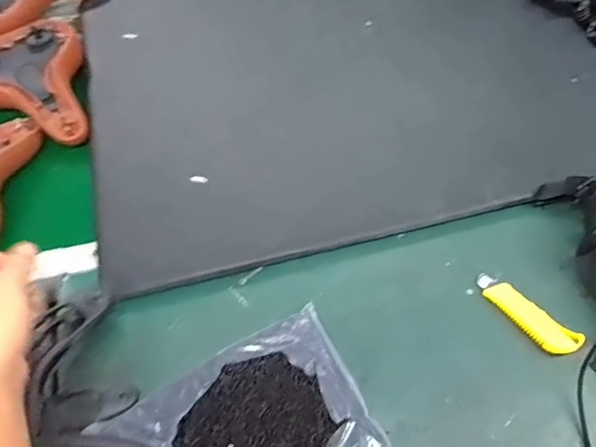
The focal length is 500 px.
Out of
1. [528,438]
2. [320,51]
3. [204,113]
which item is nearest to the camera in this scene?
[528,438]

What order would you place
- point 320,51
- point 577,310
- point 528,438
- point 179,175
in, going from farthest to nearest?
point 320,51 → point 179,175 → point 577,310 → point 528,438

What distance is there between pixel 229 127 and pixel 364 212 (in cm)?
25.4

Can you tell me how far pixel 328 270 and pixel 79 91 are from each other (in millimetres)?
497

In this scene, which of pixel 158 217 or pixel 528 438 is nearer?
pixel 528 438

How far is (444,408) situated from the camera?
1.866ft

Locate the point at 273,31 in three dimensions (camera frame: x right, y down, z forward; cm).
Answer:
(-4.1, -35.9, 97.3)

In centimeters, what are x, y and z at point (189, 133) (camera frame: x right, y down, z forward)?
(-15.9, -13.4, 79.0)

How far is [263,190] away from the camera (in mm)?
720

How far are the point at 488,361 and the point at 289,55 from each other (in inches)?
24.79

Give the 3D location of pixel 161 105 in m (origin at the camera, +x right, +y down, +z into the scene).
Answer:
(-0.211, -0.185, 0.838)

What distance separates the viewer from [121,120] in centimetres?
81.3

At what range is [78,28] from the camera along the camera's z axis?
3.116 ft

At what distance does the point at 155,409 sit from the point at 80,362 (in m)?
0.125

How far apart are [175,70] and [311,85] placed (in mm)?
245

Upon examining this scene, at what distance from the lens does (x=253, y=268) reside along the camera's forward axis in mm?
673

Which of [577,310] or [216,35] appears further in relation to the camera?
[216,35]

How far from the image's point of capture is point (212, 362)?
1.861 feet

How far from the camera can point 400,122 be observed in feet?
2.349

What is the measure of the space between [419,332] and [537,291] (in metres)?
0.180

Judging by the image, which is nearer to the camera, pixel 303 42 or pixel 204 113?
pixel 204 113

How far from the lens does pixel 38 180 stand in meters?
0.796

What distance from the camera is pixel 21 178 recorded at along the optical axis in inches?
30.93
